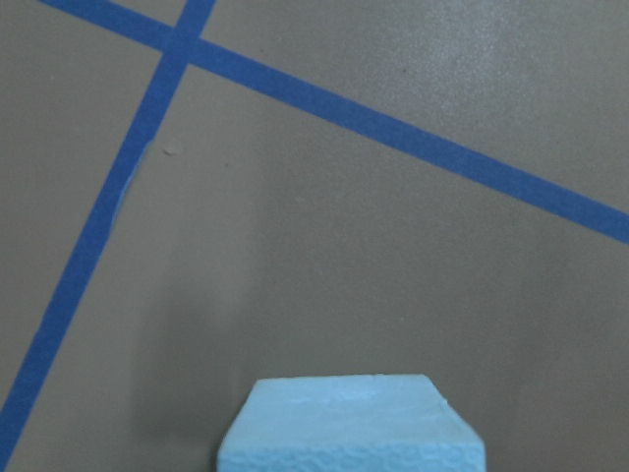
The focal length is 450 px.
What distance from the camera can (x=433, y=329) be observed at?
0.161 m

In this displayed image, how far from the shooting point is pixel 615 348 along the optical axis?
0.160m

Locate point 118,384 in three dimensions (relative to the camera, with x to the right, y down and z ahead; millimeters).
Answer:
(-70, 54, 161)

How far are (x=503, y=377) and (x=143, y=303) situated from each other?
13.0 centimetres

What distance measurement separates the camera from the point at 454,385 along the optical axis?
0.160 metres

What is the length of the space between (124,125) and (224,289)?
0.230 feet

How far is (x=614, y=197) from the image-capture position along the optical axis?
0.162 meters

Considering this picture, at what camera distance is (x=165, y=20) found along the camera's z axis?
0.546 feet

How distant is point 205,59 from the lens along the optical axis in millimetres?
166

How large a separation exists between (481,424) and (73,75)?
0.634 ft

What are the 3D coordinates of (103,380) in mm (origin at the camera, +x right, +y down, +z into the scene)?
(-75, 52, 161)

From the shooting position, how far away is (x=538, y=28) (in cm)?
16.5

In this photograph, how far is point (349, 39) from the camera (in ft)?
0.543

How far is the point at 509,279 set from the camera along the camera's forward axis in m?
0.161

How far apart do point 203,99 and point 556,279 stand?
0.467 ft

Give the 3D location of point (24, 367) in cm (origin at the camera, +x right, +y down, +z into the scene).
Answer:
(-10.4, 4.8, 16.2)

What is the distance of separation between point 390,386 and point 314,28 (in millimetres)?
128

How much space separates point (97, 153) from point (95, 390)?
8.5 cm
